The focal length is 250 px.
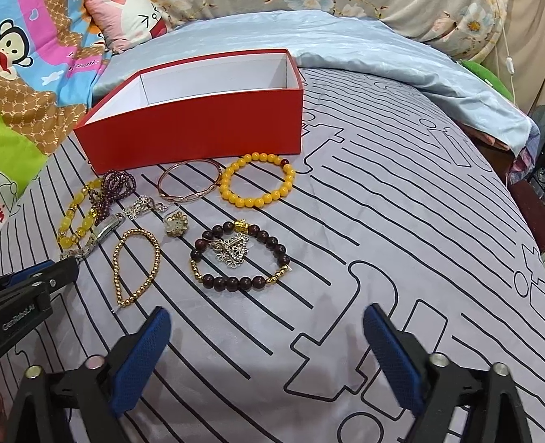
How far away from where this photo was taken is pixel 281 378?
0.114 m

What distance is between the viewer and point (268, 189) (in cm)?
20.5

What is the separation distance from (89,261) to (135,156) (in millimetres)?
114

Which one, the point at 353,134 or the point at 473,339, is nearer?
the point at 473,339

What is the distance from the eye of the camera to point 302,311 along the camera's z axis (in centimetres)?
13.9

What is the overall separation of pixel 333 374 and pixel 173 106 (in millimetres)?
227

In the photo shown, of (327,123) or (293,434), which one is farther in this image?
(327,123)

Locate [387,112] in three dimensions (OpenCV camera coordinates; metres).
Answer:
(0.156, -0.151, 0.296)

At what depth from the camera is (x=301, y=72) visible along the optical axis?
0.400 m

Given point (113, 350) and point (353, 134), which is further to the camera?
point (353, 134)

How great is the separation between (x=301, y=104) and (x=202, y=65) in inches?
8.38

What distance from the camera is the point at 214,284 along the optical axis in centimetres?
14.9

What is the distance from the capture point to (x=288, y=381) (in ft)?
0.369

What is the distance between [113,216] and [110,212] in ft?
0.042

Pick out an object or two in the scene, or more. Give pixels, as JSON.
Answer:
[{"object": "brown bracelet", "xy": [240, 258]}]

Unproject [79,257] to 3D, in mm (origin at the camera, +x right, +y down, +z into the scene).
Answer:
(-164, 27, 166)

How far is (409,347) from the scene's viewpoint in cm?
7.2

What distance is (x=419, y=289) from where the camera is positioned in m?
0.143
